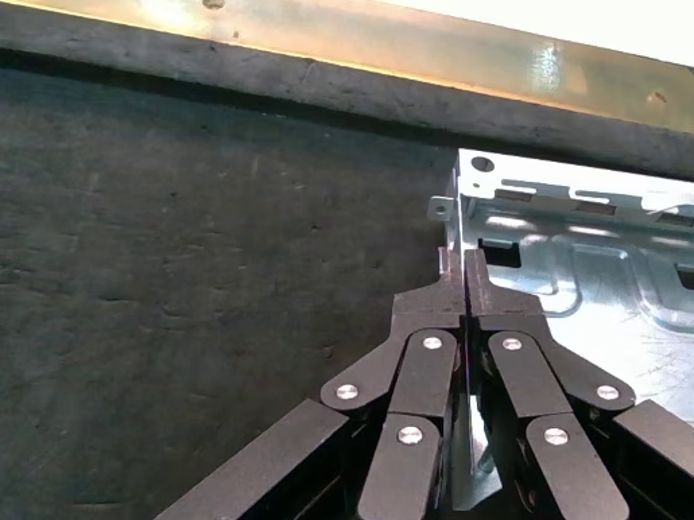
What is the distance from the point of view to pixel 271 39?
0.797 feet

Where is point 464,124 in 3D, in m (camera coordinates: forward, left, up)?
(0.232, -0.047, 0.054)

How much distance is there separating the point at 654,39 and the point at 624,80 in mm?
68

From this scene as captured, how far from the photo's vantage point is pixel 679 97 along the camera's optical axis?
26.3 centimetres

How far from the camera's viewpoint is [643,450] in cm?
8.4

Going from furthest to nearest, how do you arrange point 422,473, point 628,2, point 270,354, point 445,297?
1. point 628,2
2. point 270,354
3. point 445,297
4. point 422,473

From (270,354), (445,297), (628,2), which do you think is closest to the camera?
(445,297)

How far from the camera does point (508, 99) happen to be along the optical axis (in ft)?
0.787

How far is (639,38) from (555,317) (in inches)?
8.22

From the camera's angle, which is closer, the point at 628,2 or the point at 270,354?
the point at 270,354

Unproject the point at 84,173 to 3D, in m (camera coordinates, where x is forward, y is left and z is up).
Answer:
(0.213, 0.089, 0.030)

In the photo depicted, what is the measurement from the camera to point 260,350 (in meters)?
0.193

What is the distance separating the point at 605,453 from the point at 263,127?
17.5 centimetres

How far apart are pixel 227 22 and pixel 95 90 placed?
0.058m

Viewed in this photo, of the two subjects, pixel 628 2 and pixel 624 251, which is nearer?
pixel 624 251

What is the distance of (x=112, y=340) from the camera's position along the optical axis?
0.623 feet

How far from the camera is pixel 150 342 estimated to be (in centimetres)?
19.1

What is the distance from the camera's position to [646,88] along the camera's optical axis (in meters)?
0.263

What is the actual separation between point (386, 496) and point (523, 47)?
242 mm

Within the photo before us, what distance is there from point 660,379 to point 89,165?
8.00 inches

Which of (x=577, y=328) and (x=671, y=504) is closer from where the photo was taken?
(x=671, y=504)

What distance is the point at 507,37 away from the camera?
0.267 m

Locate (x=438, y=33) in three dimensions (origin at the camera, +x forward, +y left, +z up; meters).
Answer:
(0.262, -0.042, 0.103)
